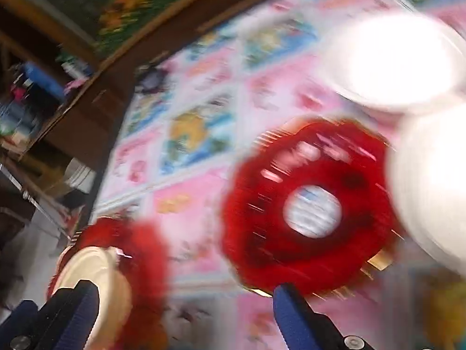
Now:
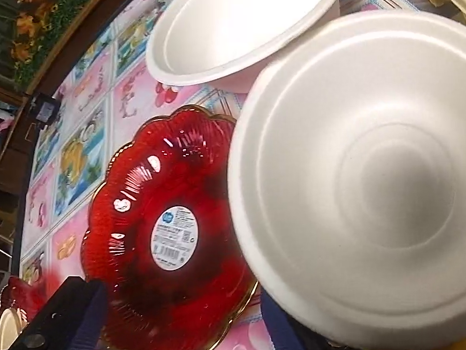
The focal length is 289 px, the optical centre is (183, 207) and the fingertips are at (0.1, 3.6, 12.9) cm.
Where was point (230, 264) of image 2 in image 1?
[366, 238]
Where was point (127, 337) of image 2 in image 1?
[258, 277]
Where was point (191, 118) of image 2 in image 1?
[350, 127]
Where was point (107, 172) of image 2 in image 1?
[251, 148]
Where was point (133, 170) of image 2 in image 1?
[283, 152]
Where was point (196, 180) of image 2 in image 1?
[342, 173]
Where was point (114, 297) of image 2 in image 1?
[250, 246]
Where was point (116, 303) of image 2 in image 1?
[251, 251]
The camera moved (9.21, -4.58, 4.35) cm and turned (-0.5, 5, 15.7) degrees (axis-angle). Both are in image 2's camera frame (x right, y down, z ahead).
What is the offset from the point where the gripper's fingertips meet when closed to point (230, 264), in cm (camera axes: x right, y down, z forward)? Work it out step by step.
In image 1: (366, 238)
Lens distortion: too large to triangulate
Depth: about 15.7 cm
Right of the camera = (x - centre x) * depth / focal length = (230 - 183) * 15.7 / 289 = 2.6 cm
Down from the camera = (y - centre y) * depth / focal length = (264 - 207) * 15.7 / 289 = 3.1 cm
From the fingertips = (right, down, depth) - fingertips = (2.6, 3.1, 15.7) - (0.1, 3.6, 12.9) = (2.5, -0.5, 2.8) cm
Between the fingers? no
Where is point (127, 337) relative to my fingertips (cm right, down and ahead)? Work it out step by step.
In image 1: (258, 277)
Lens distortion: too large to triangulate
Depth: about 16.8 cm
Right of the camera: about -3.6 cm
Down from the camera: about 8.2 cm
From the fingertips = (right, down, depth) - fingertips = (-3.6, 8.2, 16.8) - (0.1, 3.6, 12.9) = (-3.7, 4.6, 3.9) cm
Between the fingers? no
